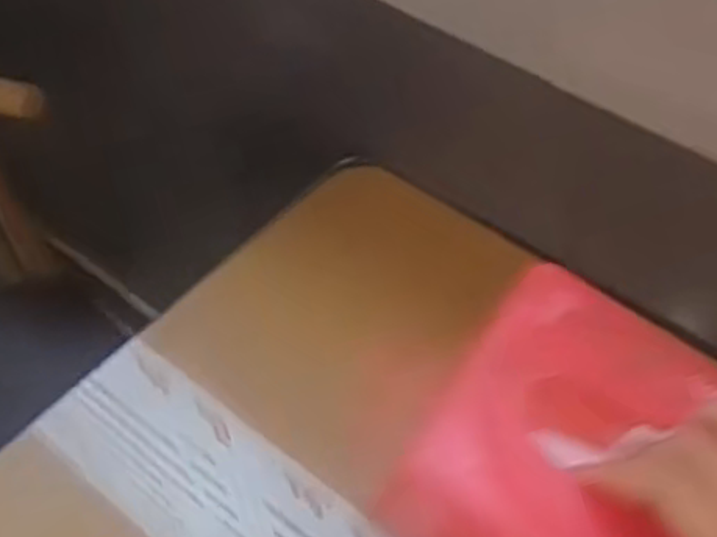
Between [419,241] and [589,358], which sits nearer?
[589,358]

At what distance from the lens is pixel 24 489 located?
890 millimetres

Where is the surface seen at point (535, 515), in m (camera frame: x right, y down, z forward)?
(0.064, 0.089, 0.350)

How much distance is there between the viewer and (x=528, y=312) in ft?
1.258

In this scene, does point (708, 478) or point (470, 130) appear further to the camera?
point (470, 130)

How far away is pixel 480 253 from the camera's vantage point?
724 mm

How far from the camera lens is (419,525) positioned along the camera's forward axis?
15.45 inches

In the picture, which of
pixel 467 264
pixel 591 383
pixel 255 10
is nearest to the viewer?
pixel 591 383

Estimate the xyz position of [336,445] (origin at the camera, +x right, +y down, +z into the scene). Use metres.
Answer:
(-0.015, 0.130, 0.727)

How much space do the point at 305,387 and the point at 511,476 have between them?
388 mm

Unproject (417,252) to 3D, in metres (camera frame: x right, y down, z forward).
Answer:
(0.045, -0.012, 0.733)

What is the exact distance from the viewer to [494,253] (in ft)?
2.365

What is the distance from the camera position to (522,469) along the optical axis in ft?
1.169

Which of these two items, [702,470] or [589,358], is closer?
[702,470]

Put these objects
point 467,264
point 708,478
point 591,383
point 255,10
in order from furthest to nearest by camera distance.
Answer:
point 255,10 > point 467,264 > point 591,383 > point 708,478

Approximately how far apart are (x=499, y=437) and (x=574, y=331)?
2.11 inches

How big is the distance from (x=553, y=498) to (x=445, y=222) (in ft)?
1.314

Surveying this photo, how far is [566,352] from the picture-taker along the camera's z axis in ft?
1.243

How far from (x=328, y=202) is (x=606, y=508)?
43.8 cm

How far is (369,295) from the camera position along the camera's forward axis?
0.735m

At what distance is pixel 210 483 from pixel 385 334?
3.302ft

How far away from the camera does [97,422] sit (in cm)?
160.9

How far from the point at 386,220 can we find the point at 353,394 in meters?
0.130
